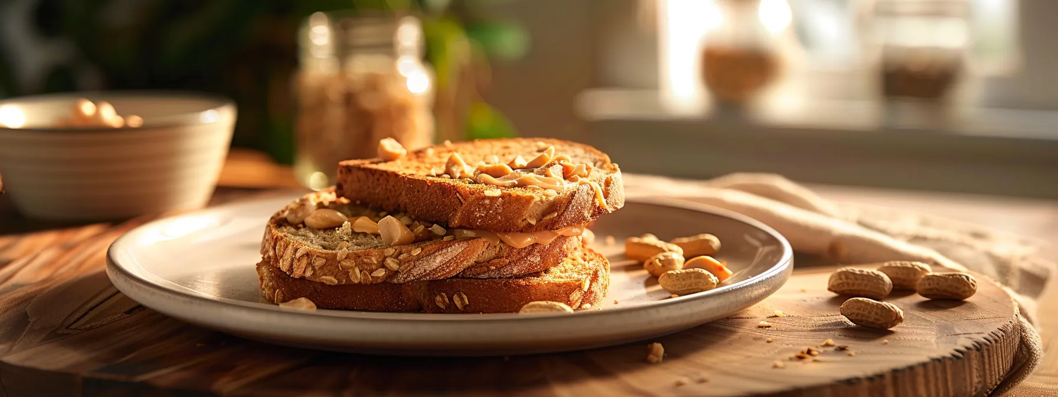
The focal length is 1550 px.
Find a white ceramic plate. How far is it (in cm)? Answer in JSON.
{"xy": [234, 303], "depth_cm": 52.0}
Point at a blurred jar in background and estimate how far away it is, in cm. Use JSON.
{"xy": [358, 91], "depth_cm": 95.5}
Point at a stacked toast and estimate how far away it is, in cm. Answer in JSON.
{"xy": [447, 231], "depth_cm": 60.4}
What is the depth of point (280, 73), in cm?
125.3
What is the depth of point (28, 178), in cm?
80.0
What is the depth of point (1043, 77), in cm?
130.7
